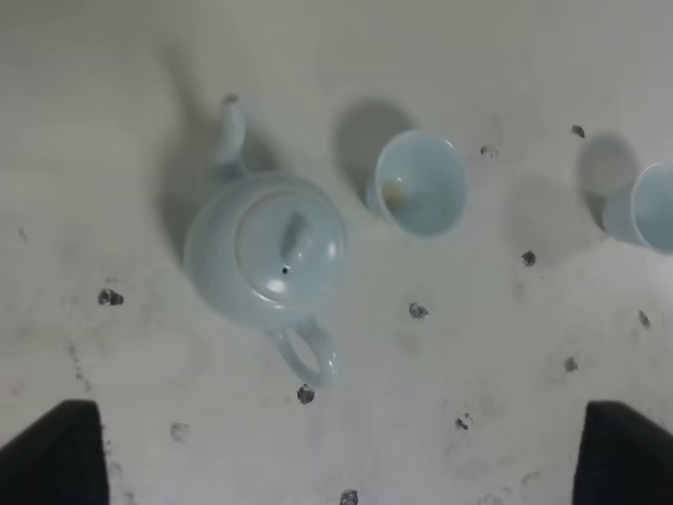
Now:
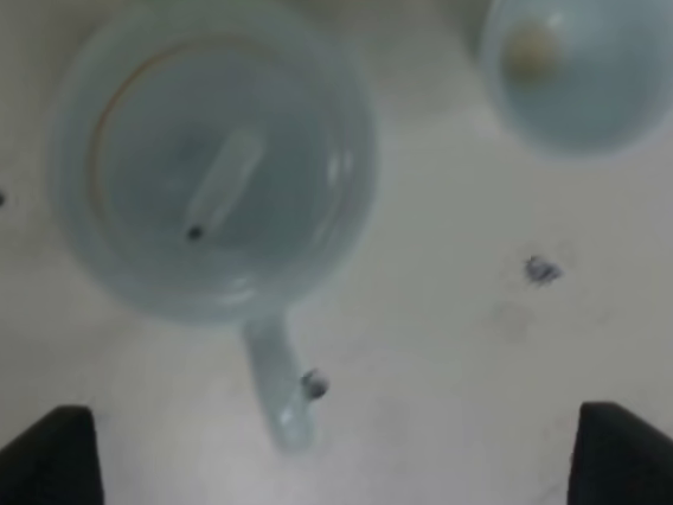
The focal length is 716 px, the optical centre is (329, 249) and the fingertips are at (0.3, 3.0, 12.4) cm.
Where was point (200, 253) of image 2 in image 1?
[289, 278]
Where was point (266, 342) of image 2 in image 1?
[309, 331]
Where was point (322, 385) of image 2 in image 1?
[311, 393]
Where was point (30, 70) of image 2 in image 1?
[135, 221]
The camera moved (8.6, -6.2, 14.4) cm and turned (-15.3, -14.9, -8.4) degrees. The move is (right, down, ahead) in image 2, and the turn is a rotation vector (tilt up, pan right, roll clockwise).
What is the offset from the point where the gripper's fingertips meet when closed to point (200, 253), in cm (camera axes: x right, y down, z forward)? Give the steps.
In image 1: (289, 278)
Lens distortion: small
Corrected for the turn = (289, 278) rotated by (15.3, 14.9, 8.4) degrees = (490, 90)
Shift in x = 490 − 200 = 290 px
Pixels from centre = 490 − 329 = 161 px
Depth = (focal length × move right − pixels from centre × move ahead) ÷ shift = (716 × 8.6 − 161 × 14.4) ÷ 290 = (6157.6 − 2318.4) ÷ 290 = 3839.2 ÷ 290 = 13.2 cm
Right of the camera = (x − centre x) × depth ÷ focal length = (200 − 329) × 13.2 ÷ 716 = -2.4 cm
Down from the camera = (y − centre y) × depth ÷ focal length = (253 − 249) × 13.2 ÷ 716 = 0.1 cm
From the fingertips = (right, down, depth) − fingertips = (-2.4, 0.1, 13.2) − (0.3, 3.0, 12.4) = (-2.7, -2.9, 0.8) cm
Between the fingers? no
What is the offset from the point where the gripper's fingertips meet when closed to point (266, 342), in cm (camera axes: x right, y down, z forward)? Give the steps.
In image 1: (309, 331)
Lens distortion: small
Corrected for the turn = (309, 331) rotated by (15.3, 14.9, 8.4) degrees = (501, 148)
Shift in x = 501 − 266 = 235 px
Pixels from centre = 501 − 329 = 172 px
Depth = (focal length × move right − pixels from centre × move ahead) ÷ shift = (716 × 8.6 − 172 × 14.4) ÷ 235 = (6157.6 − 2476.8) ÷ 235 = 3680.8 ÷ 235 = 15.7 cm
Right of the camera = (x − centre x) × depth ÷ focal length = (266 − 329) × 15.7 ÷ 716 = -1.4 cm
Down from the camera = (y − centre y) × depth ÷ focal length = (342 − 249) × 15.7 ÷ 716 = 2.0 cm
From the fingertips = (right, down, depth) − fingertips = (-1.4, 2.0, 15.7) − (0.3, 3.0, 12.4) = (-1.7, -1.0, 3.3) cm
Between the fingers? no
